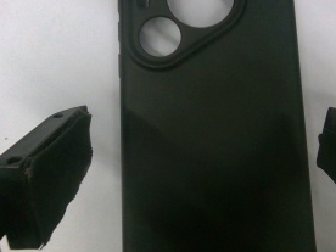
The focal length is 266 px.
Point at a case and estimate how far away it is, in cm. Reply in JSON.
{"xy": [212, 143], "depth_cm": 10.7}
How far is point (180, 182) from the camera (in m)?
0.11
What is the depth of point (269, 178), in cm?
10.6
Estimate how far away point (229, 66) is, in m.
0.11
